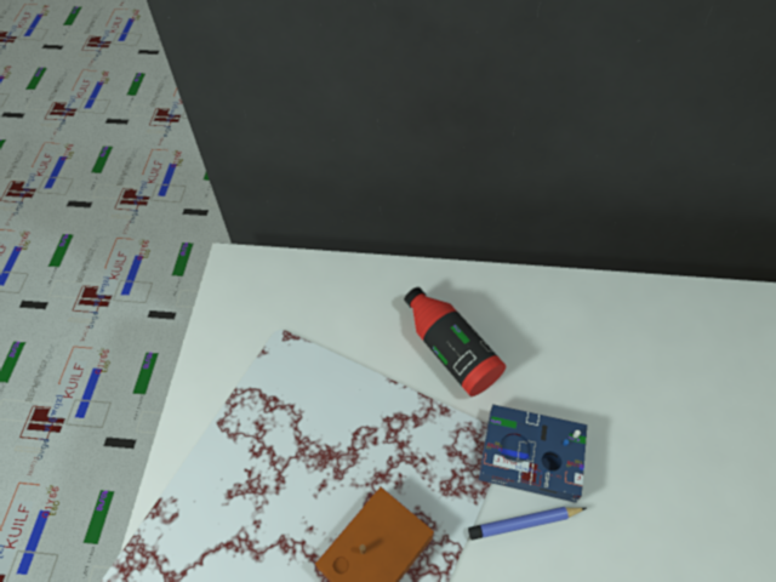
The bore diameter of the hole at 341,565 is 2 cm.
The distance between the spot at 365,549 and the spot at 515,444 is 23 cm.
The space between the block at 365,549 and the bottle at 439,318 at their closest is 17 cm.
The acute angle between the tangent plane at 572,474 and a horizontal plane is 0 degrees.
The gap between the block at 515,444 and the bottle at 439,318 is 3 cm.
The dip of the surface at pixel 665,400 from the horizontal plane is 0 degrees.
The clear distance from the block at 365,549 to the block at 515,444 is 9 cm.
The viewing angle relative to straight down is 33 degrees.
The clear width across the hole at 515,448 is 4 cm.
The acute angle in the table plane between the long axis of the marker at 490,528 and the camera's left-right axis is 12 degrees.
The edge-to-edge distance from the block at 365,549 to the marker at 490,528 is 4 cm.
